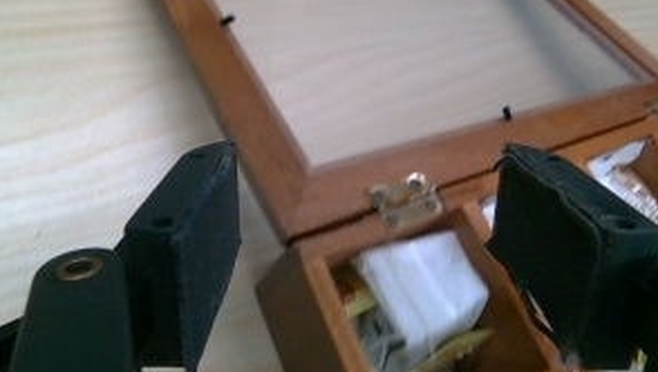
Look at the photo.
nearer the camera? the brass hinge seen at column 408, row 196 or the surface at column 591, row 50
Between the brass hinge seen at column 408, row 196 and the surface at column 591, row 50, the one that comes first in depth is the brass hinge seen at column 408, row 196.

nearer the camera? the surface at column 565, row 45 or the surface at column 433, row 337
Between the surface at column 565, row 45 and the surface at column 433, row 337, the one that comes first in depth is the surface at column 433, row 337.

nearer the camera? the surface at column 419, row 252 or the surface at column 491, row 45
Between the surface at column 419, row 252 and the surface at column 491, row 45, the one that comes first in depth is the surface at column 419, row 252.

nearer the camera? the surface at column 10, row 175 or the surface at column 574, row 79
Between the surface at column 10, row 175 and the surface at column 574, row 79, the one that comes first in depth is the surface at column 10, row 175.

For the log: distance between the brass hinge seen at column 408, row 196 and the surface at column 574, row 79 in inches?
Going straight from the brass hinge seen at column 408, row 196 to the surface at column 574, row 79 covers 8.5 in.

